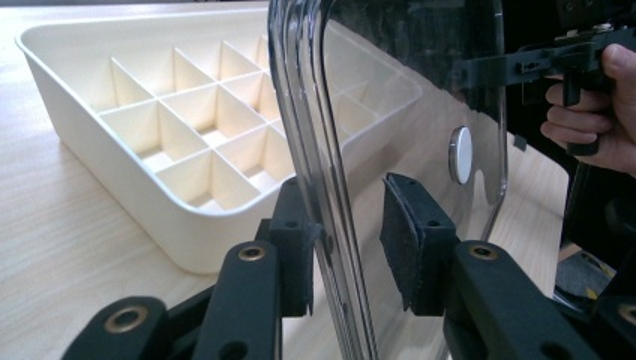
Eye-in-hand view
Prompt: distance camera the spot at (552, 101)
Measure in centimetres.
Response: Roughly 31.3 cm from the viewpoint.

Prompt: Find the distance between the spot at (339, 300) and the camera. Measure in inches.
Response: I'd say 3.7 in.

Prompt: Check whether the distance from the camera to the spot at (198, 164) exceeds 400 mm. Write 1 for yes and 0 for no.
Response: 0

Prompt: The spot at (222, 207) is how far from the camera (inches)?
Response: The depth is 9.9 in.

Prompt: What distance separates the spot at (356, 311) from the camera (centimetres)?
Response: I'd say 9.3 cm.

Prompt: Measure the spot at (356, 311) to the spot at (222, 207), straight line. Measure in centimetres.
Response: Roughly 18.1 cm.

